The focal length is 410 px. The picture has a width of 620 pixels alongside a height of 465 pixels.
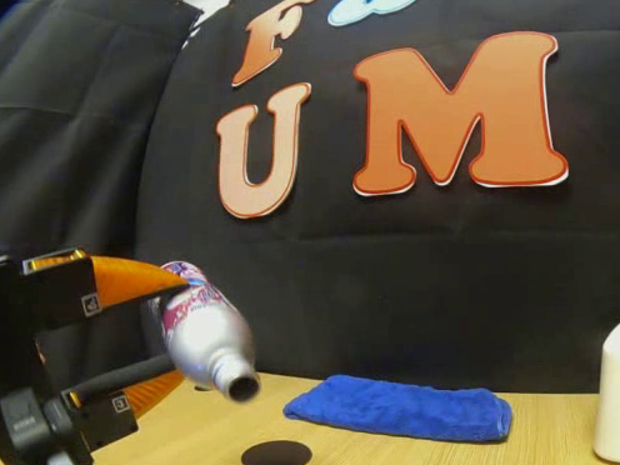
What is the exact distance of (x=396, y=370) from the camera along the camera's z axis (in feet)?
2.216

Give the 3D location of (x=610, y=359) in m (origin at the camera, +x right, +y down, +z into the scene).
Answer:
(0.292, 0.140, 0.293)

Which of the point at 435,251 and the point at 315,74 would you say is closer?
the point at 435,251

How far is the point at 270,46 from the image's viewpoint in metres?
0.979

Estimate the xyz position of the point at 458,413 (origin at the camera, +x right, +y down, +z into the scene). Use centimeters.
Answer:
(19.6, 29.1, 48.2)

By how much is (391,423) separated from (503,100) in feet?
1.910

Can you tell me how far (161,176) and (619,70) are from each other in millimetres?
1214

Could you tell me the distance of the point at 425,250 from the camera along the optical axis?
2.101ft

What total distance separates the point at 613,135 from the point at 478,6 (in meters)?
0.389

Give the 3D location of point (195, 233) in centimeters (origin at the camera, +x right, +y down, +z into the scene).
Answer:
(-31.5, -1.0, 105.9)

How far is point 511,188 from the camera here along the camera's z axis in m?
0.543

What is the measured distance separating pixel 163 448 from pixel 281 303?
1.399 ft

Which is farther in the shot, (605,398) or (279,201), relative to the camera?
(279,201)

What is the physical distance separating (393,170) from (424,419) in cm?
46.3

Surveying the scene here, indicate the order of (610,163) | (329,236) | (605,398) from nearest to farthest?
(605,398) < (610,163) < (329,236)

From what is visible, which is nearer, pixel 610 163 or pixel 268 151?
pixel 610 163

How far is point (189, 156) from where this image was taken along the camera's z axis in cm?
113.4

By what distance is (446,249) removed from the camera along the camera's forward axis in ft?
2.019

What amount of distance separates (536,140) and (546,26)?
9.67 inches

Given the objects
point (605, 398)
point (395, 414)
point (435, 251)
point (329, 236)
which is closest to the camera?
point (605, 398)

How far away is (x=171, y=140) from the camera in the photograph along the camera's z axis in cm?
122.6

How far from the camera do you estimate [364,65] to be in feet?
2.439

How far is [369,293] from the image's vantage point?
70.9 cm
